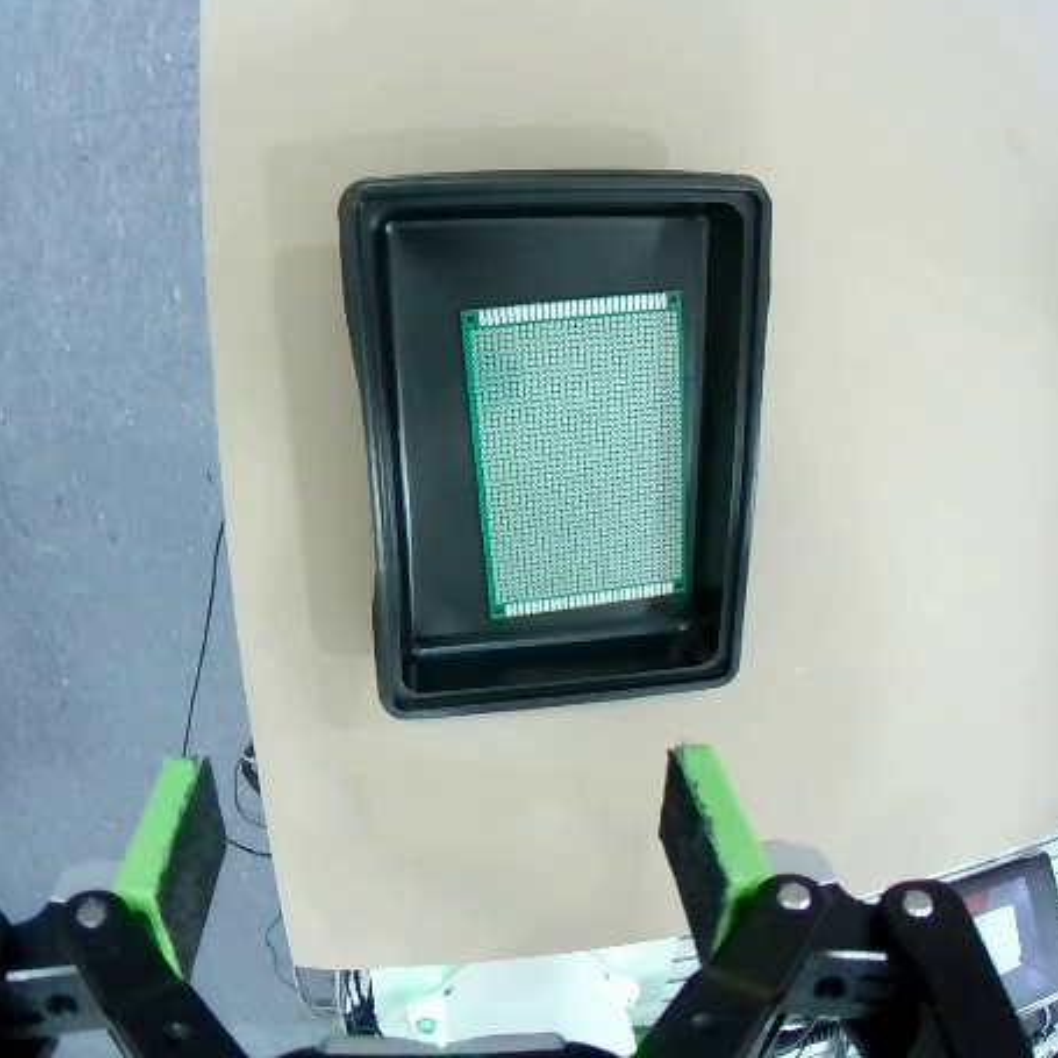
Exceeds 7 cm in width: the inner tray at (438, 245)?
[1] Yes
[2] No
1
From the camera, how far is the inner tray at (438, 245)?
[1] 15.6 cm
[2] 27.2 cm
2
